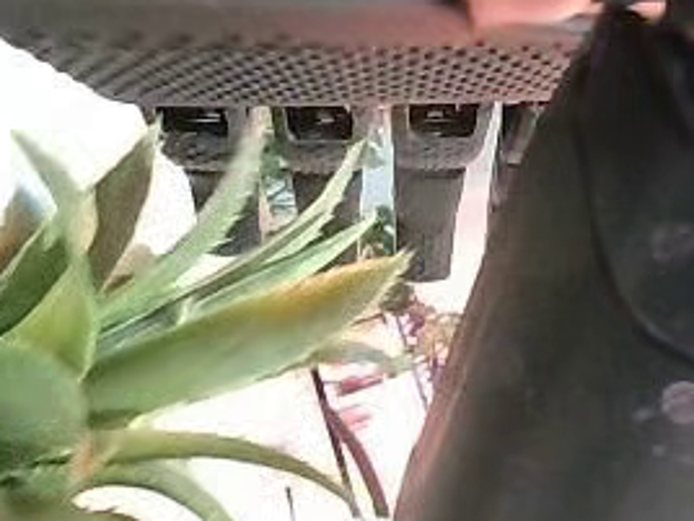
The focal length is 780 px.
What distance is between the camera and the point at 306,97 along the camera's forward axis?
89 mm

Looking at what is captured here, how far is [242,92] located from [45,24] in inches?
1.16

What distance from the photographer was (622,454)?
5.8 centimetres

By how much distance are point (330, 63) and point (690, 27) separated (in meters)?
0.035

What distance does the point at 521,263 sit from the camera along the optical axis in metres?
0.063

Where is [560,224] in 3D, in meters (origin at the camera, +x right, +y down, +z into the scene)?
(0.016, -0.003, 0.058)

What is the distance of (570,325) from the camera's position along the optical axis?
5.7 centimetres

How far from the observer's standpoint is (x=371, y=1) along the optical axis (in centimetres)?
5.8

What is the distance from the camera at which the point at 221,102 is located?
99mm

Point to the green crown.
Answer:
(34,428)

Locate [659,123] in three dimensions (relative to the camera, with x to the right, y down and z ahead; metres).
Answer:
(0.021, -0.009, 0.052)

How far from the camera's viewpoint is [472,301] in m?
0.072

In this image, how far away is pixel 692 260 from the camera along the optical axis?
5.0 centimetres
